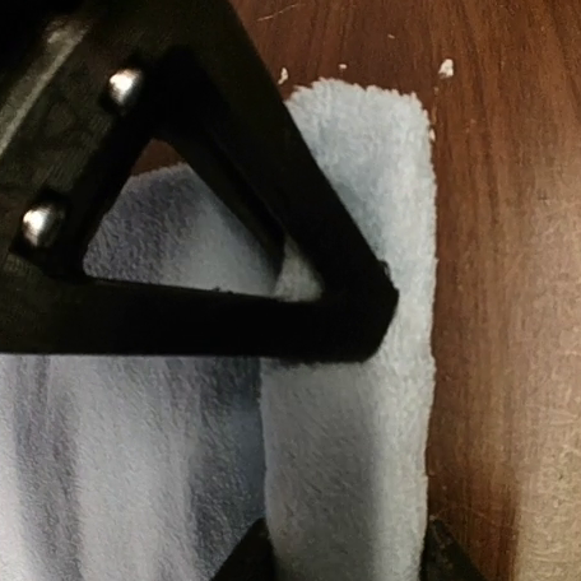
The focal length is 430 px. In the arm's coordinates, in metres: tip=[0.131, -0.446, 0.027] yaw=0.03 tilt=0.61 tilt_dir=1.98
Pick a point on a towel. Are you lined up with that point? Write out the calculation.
Towel: pixel (124, 472)
Going straight down, the gripper lands at: (347, 540)
Offset right in the picture ≈ -0.075 m
Offset up in the picture ≈ 0.007 m
Picture right, in the arm's axes = (cos(yaw), sin(yaw)) = (cos(0.03), sin(0.03)) = (1.000, 0.030)
Picture up, in the arm's axes = (-sin(yaw), cos(yaw)) = (-0.030, 1.000)
Move = offset right * picture right + offset up * picture up = -0.075 * (1.000, 0.030) + 0.007 * (-0.030, 1.000) = (-0.075, 0.005) m
New position = tip + move = (0.131, -0.446) + (-0.075, 0.005) = (0.056, -0.441) m
Distance to move = sqrt((-0.075)^2 + 0.005^2) = 0.075 m
Lined up (within 0.02 m)? 0.075 >= 0.02, so no
